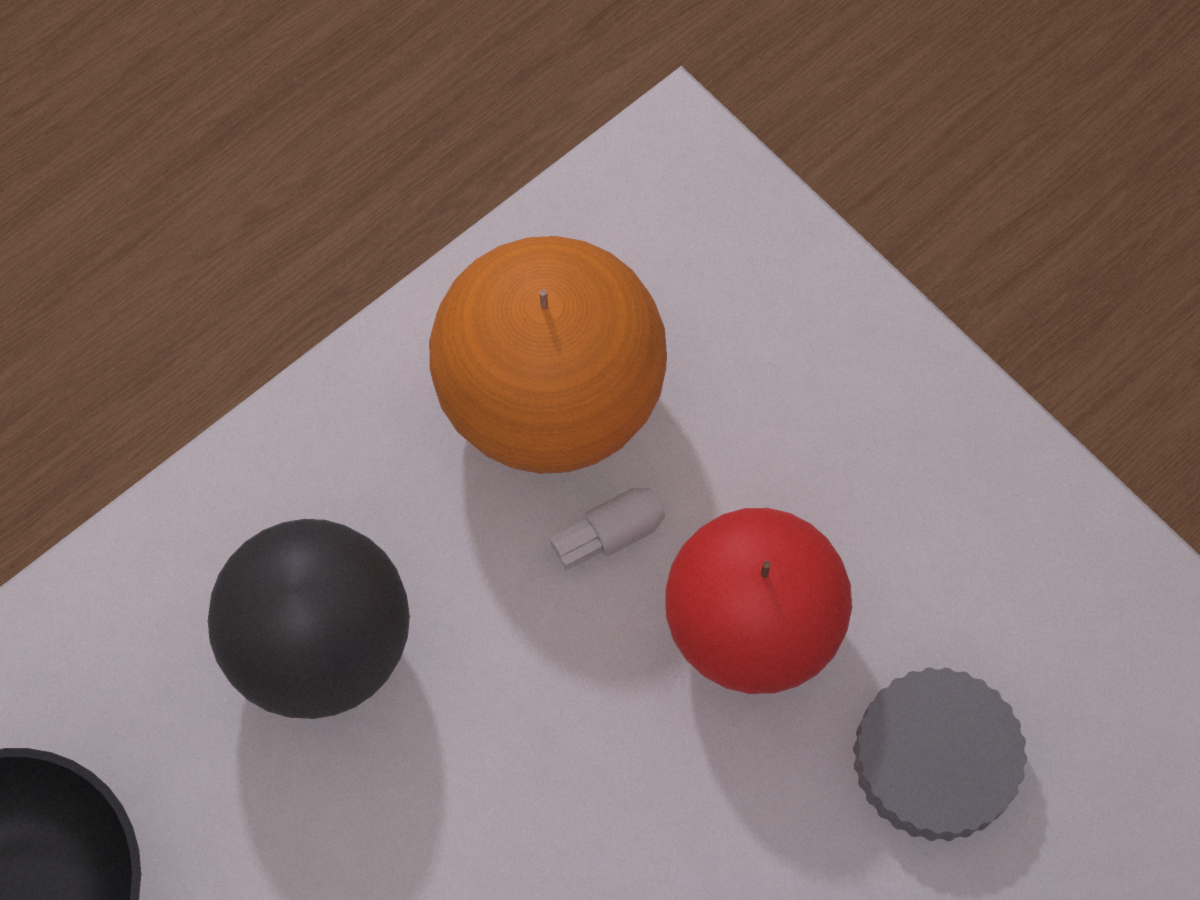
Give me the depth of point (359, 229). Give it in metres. 1.554
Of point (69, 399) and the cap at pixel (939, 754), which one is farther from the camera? point (69, 399)
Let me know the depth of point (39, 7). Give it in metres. 1.639
